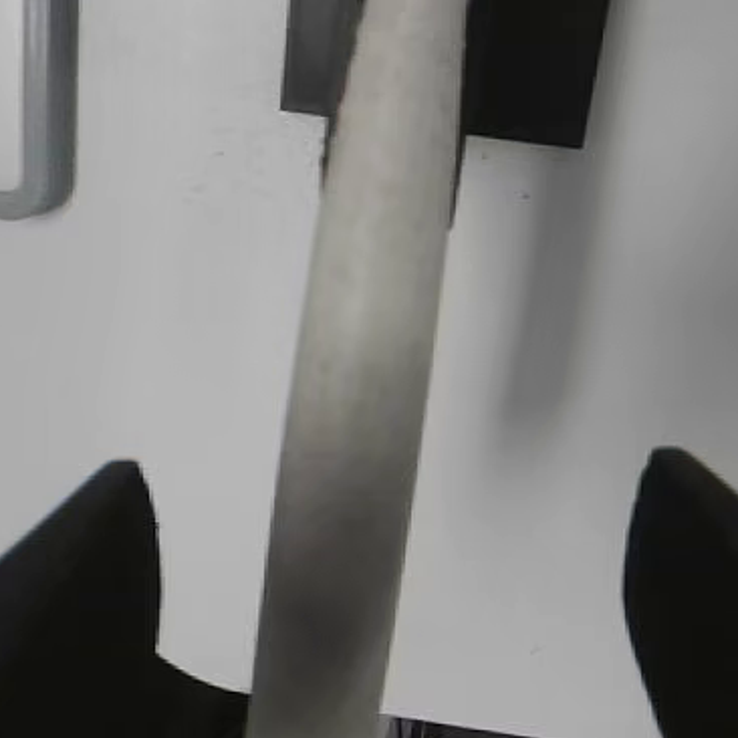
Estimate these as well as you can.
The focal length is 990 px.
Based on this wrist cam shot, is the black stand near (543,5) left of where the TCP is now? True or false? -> false
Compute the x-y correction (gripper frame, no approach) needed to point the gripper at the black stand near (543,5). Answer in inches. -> You'd move 1.5 inches right and 1.8 inches up.
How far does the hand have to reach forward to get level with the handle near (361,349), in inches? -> 0.5 inches along the approach axis.
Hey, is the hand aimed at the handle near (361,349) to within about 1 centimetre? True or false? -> false
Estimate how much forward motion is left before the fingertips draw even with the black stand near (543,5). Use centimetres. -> It's 15.1 centimetres.
